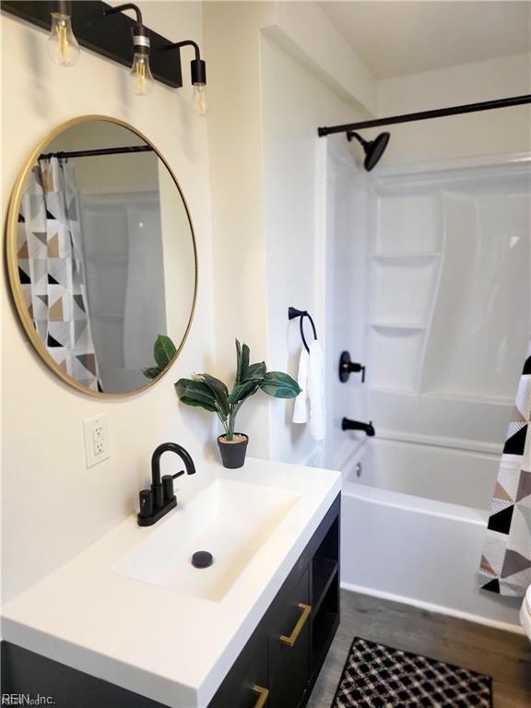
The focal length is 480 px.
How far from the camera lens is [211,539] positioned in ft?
4.79

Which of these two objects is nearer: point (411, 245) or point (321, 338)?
point (321, 338)

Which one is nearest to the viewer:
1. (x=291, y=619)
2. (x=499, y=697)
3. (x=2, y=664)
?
(x=2, y=664)

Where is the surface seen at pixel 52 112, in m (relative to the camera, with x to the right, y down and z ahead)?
(-0.48, -0.54, 1.08)

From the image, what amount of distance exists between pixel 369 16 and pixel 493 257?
1.35 m

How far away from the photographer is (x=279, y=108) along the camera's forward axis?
66.2 inches

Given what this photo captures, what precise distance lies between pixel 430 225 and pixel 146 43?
1998 millimetres

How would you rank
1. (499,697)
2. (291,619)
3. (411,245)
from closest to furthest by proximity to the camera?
(291,619), (499,697), (411,245)

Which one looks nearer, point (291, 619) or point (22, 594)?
point (22, 594)

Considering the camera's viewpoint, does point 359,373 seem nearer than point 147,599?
No

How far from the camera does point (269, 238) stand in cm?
166

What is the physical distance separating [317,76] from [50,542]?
6.32 feet

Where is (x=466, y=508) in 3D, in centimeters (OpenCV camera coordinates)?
(85, 66, 204)

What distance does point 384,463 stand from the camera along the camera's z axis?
9.35 feet

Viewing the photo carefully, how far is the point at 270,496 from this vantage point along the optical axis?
1.51 metres

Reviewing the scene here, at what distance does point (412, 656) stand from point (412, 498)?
0.60 meters

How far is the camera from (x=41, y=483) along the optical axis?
1084 mm

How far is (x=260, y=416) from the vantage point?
1.75 m

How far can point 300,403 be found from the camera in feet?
5.98

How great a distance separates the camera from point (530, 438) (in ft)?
5.80

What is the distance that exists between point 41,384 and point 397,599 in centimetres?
182

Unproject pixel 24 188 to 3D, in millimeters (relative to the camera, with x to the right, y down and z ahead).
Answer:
(-506, -347, 1005)

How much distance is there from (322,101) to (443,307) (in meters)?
1.31
